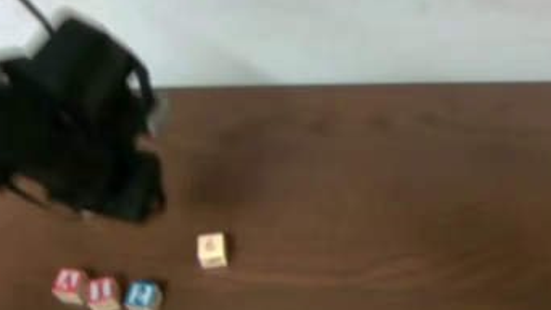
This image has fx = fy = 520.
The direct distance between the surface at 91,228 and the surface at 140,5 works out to 0.334m.
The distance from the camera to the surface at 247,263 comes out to 0.648m.
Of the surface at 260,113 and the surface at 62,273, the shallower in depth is the surface at 62,273.
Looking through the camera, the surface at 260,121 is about 0.798m away.
